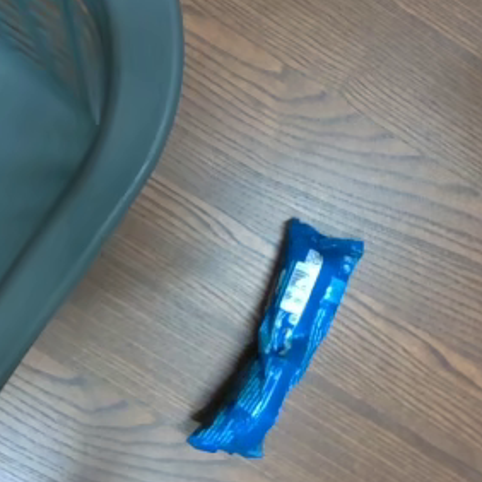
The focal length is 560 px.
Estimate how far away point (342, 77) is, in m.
0.43
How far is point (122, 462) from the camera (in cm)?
43.0
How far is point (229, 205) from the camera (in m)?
0.43
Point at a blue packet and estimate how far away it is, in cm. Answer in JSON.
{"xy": [322, 257], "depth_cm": 41.6}
